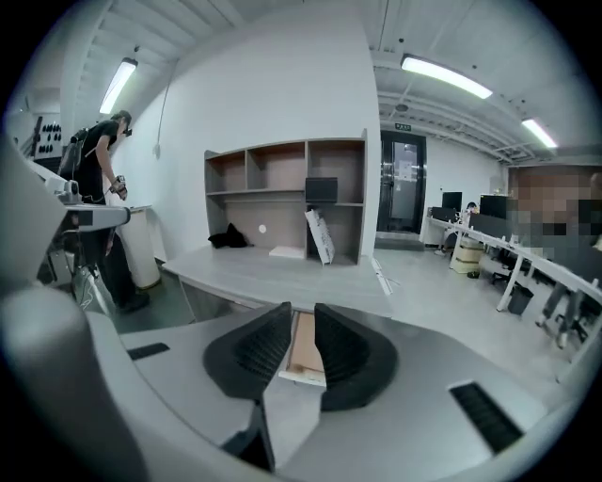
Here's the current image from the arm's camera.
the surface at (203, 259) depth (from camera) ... 669 mm.
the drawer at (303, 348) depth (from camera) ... 417 mm.
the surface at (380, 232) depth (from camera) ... 3433 mm.
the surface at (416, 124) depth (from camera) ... 2104 mm.
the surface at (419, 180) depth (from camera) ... 2898 mm.
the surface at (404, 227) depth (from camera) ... 3322 mm.
